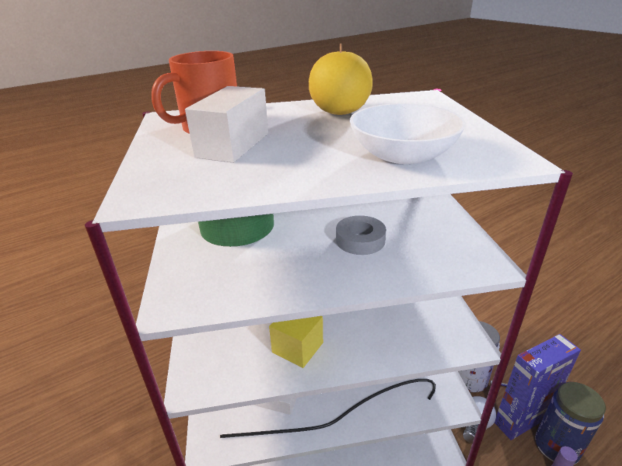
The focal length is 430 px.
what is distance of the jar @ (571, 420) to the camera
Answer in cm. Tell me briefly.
Maybe 66.0 cm.
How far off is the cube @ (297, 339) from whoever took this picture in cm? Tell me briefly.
Roughly 53.4 cm.
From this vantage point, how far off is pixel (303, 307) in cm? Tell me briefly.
46.0 cm or so.
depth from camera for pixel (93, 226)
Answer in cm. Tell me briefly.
About 35.6 cm from the camera.
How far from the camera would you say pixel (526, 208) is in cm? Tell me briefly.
Around 141.8 cm.
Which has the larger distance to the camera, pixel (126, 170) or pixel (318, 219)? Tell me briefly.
Pixel (318, 219) sits farther back.
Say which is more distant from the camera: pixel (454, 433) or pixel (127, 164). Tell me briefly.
I'd go with pixel (454, 433).
